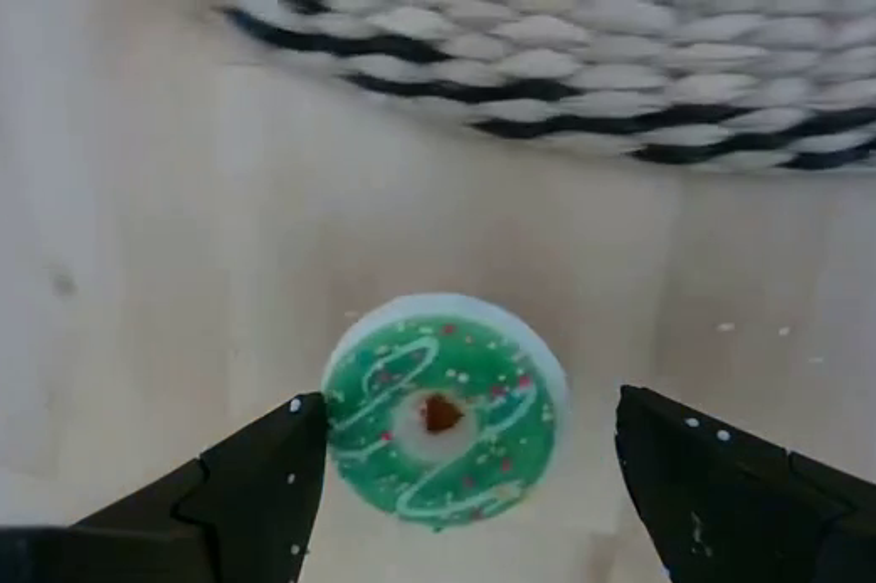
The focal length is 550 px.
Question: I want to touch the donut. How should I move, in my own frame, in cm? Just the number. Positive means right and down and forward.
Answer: (-0.5, -0.8, -0.4)

